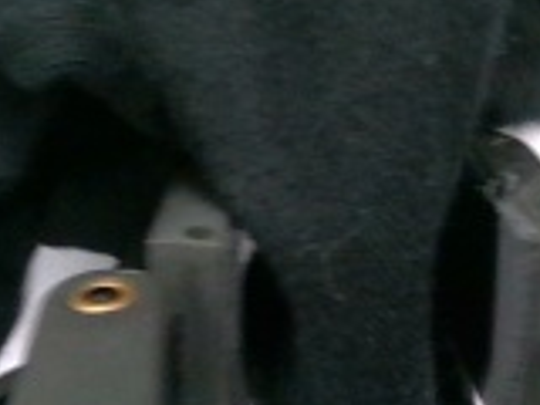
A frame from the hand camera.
Question: Tell me if the spot at pixel [271, 318] is nearer to the camera than 0.2 metres.
Answer: Yep

Question: In this picture, how far from the camera is the spot at pixel [254, 52]?
Answer: 0.080 metres

Question: Quick one: depth of the spot at pixel [173, 227]?
Answer: 0.078 metres

